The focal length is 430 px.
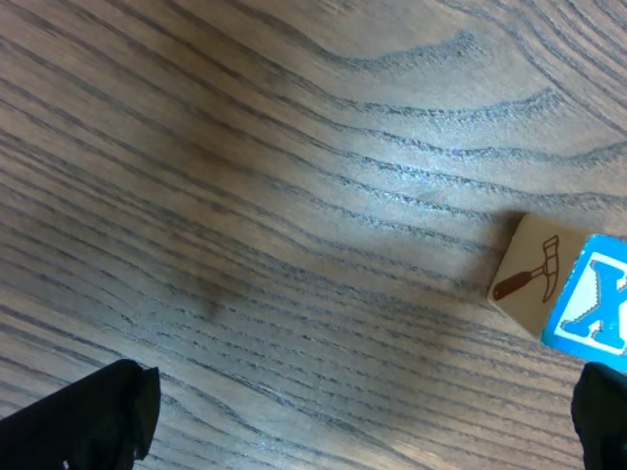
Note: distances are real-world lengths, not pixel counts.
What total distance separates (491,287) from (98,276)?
11.6 centimetres

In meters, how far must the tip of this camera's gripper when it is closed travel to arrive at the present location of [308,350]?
0.038

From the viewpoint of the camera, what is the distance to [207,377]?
132 mm

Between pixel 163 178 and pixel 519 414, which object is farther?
pixel 519 414

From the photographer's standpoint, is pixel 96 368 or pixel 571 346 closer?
pixel 571 346

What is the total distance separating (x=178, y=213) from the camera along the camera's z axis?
121 millimetres

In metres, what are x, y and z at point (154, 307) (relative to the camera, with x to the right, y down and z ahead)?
(-0.045, 0.021, 0.127)

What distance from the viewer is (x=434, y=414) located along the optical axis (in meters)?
0.139

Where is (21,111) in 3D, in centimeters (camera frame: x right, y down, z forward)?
(-7.4, -3.2, 11.5)

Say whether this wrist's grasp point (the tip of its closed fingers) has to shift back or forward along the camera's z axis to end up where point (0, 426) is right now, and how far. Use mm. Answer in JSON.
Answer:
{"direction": "back", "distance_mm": 23}

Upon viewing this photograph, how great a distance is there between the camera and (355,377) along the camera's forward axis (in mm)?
134

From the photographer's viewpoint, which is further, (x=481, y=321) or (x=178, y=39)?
(x=481, y=321)

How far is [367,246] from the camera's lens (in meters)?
0.126

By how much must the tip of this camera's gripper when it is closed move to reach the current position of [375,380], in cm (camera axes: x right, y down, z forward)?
(1.3, 1.3, 4.0)

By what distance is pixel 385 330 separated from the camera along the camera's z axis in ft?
0.432

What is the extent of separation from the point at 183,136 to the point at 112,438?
0.074 meters

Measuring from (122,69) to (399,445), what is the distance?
14.1 cm

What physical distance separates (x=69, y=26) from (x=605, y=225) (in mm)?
163

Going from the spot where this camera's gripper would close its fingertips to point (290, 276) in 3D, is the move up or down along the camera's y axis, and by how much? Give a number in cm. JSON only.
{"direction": "up", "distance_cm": 2.2}

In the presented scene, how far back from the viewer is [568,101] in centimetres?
12.0

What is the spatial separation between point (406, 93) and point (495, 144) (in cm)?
3.1

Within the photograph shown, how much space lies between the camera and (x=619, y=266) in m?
0.098

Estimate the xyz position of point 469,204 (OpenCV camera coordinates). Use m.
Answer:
(0.047, -0.009, 0.125)

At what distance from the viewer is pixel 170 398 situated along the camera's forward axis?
13.3 cm

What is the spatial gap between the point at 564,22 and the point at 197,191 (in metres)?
0.115
